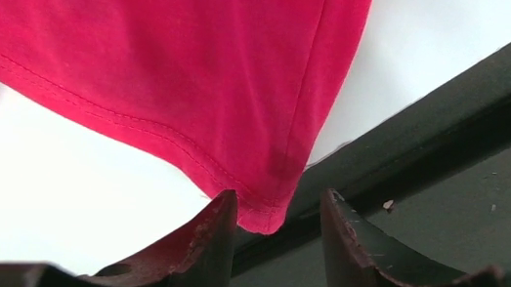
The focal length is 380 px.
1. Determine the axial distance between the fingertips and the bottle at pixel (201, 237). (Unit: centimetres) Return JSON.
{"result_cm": null}
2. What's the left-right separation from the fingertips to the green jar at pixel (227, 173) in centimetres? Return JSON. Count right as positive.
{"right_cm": null}
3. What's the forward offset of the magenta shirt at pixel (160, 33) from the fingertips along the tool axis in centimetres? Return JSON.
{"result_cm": 4.4}
